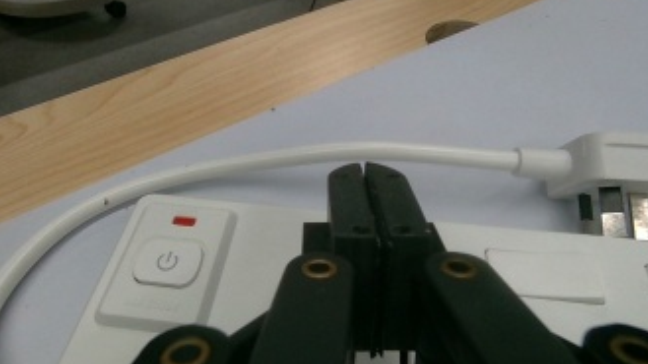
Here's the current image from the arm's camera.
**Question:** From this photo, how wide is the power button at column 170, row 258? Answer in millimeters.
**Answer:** 17 mm

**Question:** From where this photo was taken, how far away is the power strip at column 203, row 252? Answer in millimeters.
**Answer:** 120 mm

